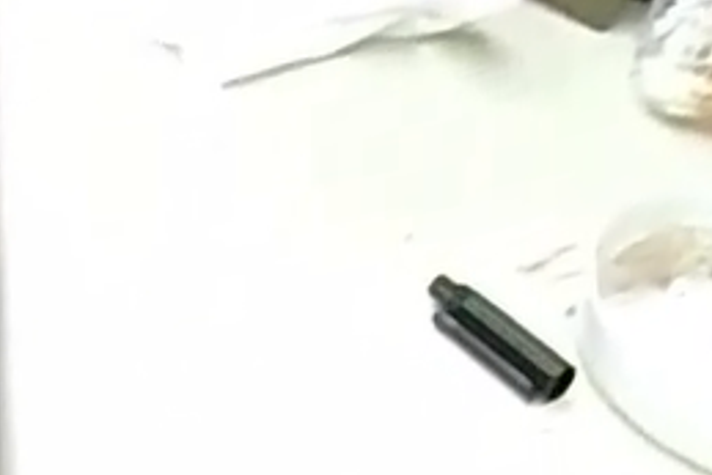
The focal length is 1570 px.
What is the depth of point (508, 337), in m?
0.43
